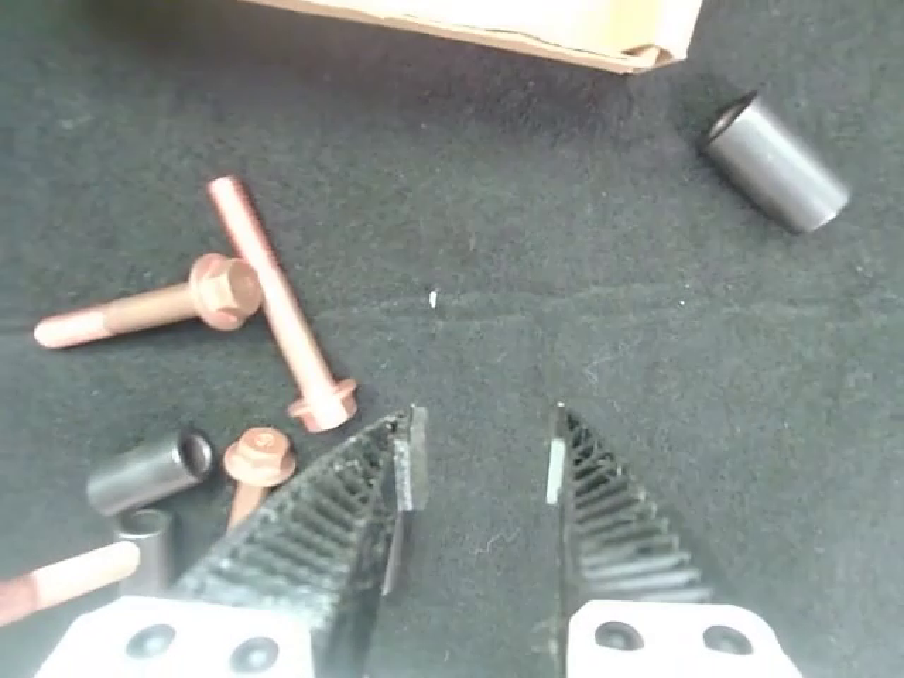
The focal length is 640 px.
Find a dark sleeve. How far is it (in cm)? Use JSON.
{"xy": [776, 163], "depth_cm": 16.2}
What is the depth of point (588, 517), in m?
0.098
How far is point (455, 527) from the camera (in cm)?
21.8
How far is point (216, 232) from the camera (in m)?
0.197
